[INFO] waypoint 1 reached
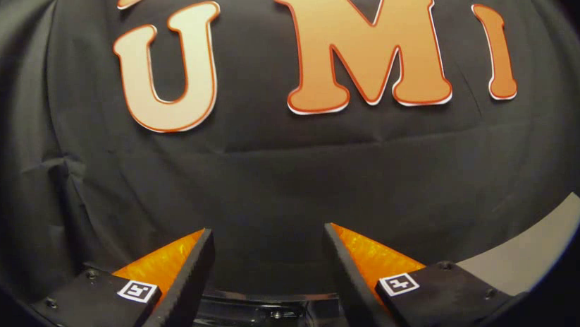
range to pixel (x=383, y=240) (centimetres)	52.8
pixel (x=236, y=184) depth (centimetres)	49.5
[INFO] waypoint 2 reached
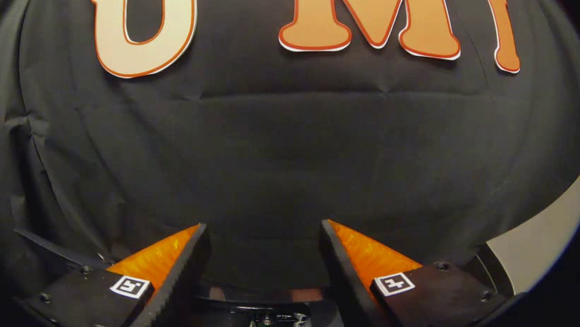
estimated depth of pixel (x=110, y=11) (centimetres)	26.1
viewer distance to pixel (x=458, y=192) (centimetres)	46.4
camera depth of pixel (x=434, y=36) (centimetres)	29.7
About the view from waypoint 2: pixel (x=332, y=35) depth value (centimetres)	30.6
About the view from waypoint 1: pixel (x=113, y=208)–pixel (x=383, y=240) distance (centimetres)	76.5
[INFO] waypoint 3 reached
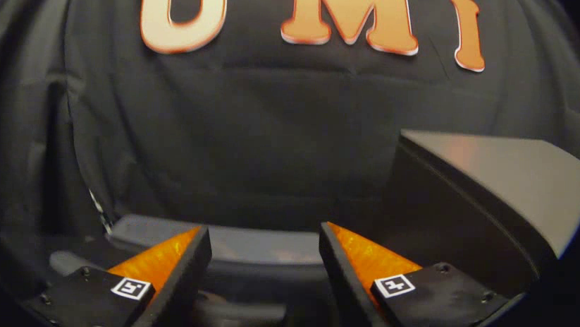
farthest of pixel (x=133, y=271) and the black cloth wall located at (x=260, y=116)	black cloth wall located at (x=260, y=116)
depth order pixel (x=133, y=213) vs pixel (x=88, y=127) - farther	pixel (x=133, y=213)
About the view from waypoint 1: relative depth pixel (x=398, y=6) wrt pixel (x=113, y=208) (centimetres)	-21.2
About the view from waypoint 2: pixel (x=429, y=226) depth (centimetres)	51.0
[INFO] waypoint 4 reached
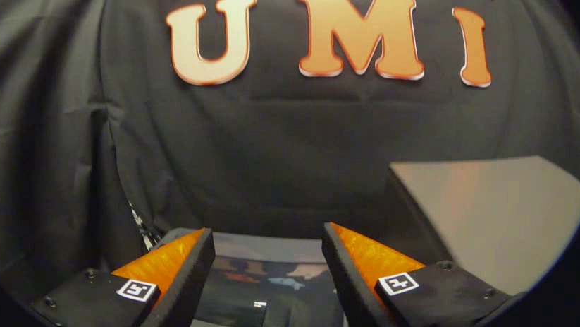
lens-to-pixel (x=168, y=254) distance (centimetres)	10.5
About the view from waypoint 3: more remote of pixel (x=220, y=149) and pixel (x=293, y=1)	pixel (x=220, y=149)
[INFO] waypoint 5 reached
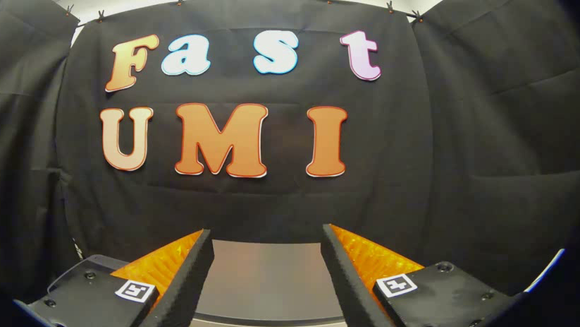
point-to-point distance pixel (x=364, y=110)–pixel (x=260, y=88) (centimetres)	45.0
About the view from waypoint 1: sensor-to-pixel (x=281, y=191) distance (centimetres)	49.2
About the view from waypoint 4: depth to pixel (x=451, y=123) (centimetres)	57.0
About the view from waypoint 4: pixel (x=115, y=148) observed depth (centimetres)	62.1
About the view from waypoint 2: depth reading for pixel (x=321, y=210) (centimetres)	46.9
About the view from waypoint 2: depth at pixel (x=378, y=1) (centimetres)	27.2
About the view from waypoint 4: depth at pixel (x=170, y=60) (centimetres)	59.4
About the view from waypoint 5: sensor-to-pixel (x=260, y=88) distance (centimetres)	87.8
